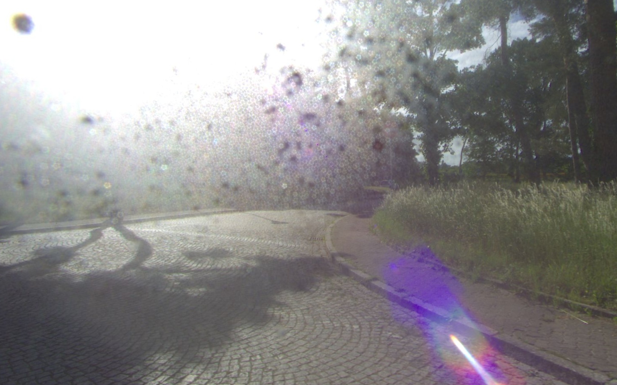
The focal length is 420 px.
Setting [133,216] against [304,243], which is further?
[133,216]

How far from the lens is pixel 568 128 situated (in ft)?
131

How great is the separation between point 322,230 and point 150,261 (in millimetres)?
6024

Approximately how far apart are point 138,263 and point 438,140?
47.0 feet

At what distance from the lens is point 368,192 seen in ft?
123

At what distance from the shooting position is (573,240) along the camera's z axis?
5.52 m

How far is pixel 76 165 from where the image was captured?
176 ft

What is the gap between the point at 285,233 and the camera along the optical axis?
1230 cm

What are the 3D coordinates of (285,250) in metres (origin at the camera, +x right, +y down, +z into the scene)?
(-0.51, 1.27, 9.56)

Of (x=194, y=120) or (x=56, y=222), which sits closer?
(x=56, y=222)

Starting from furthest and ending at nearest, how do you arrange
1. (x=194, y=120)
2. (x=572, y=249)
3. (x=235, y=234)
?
(x=194, y=120) > (x=235, y=234) > (x=572, y=249)

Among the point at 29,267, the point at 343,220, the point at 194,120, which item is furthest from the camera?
the point at 194,120

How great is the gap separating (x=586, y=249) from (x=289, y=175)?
147 feet

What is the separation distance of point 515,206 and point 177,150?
39.7 metres

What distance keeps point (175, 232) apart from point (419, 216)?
722 centimetres

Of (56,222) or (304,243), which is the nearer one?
(304,243)

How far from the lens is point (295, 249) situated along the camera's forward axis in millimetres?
9707

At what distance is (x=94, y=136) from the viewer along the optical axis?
51415mm

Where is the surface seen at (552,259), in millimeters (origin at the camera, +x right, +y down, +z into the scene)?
(3312, 881, 5409)

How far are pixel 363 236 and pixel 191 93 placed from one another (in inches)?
1380

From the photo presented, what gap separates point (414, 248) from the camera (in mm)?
7961

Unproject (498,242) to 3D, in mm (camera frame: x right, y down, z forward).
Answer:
(2961, 758, 6284)

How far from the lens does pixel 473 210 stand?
8.38 meters
